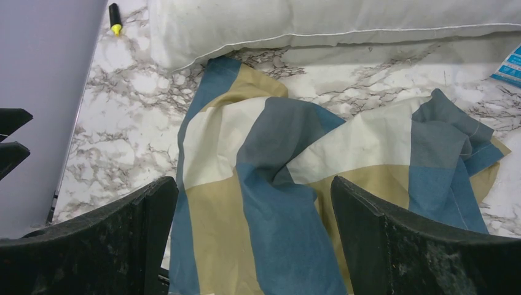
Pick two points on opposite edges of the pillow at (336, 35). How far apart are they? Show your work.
True span ≈ 45.3 cm
Endpoints: (151, 35), (483, 35)
Apparent span = 483 - 151 = 332 px
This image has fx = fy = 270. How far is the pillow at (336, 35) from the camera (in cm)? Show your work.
Distance from the camera = focal length · true span / apparent span = 270 · 45.3 / 332 = 36.8 cm
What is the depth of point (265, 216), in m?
0.291
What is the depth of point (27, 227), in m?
0.645
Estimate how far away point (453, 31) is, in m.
0.305
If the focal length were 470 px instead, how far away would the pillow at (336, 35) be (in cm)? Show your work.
Distance from the camera = focal length · true span / apparent span = 470 · 45.3 / 332 = 64.1 cm
